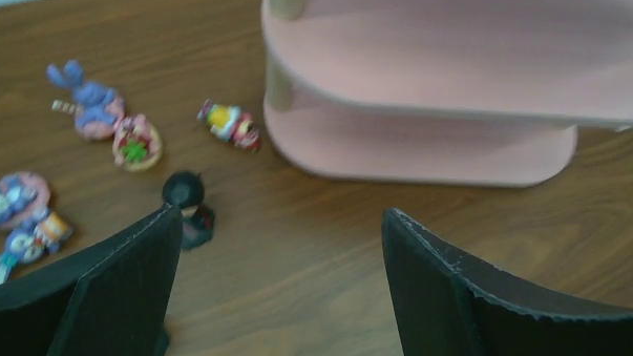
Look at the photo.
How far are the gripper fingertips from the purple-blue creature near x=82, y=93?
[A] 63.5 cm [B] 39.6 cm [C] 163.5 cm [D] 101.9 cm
B
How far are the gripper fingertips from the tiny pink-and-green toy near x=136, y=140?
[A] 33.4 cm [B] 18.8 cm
A
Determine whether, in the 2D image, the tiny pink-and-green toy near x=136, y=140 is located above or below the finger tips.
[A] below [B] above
B
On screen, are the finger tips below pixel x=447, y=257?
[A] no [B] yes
A
